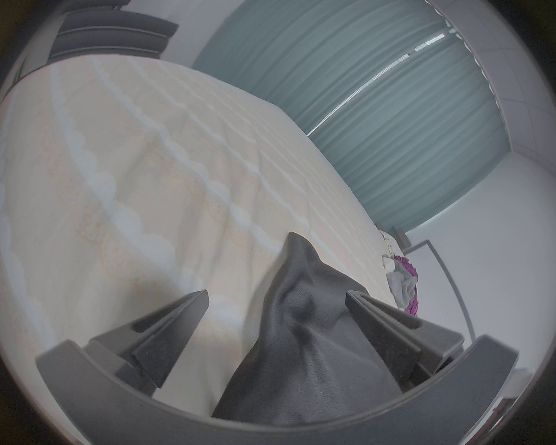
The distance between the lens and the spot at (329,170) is 78.0 centimeters.
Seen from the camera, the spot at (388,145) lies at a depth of 117.3 centimeters.
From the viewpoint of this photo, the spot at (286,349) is 8.2 centimeters away.
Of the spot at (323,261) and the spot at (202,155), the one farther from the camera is the spot at (323,261).
